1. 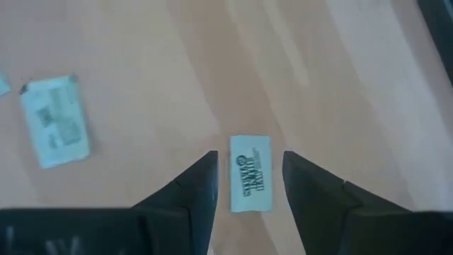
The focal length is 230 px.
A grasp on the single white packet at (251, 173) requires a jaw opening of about 4 centimeters.
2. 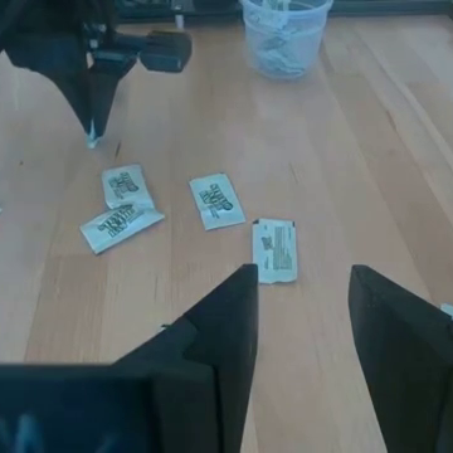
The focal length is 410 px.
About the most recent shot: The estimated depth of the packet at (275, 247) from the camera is 33 centimeters.
